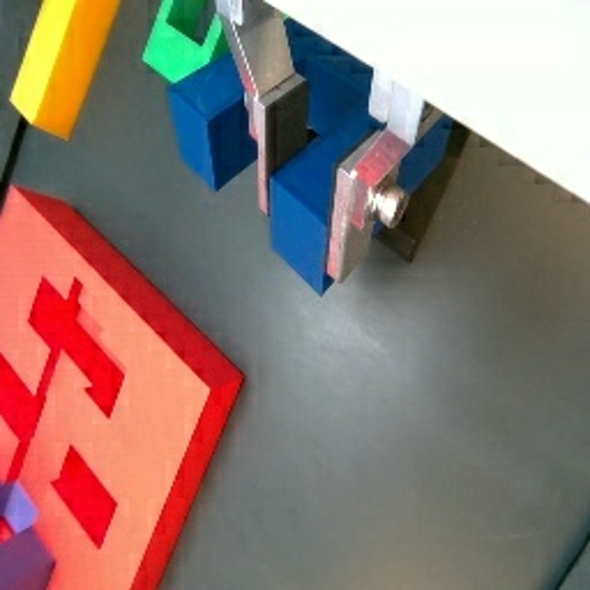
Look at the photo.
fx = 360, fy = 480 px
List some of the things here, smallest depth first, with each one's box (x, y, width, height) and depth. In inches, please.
1. red puzzle board: [0, 187, 242, 403], 11.0 in
2. green block: [143, 0, 85, 83], 12.0 in
3. yellow block: [12, 0, 108, 138], 12.7 in

